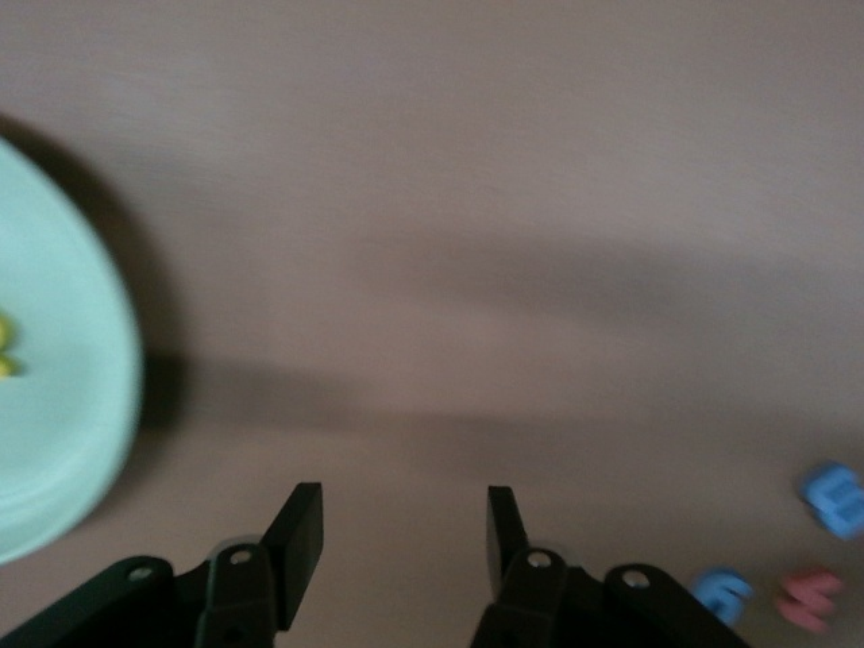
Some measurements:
what side of the green plate at (53,420) is the gripper on, horizontally speaking, in this image?
=> right
is the robot's gripper to the right of the yellow letter at (7,346)? Reply YES or NO.
=> YES
Would going 2.5 cm forward take the gripper's fingertips beyond the yellow letter at (7,346)? Reply YES or NO.
=> NO
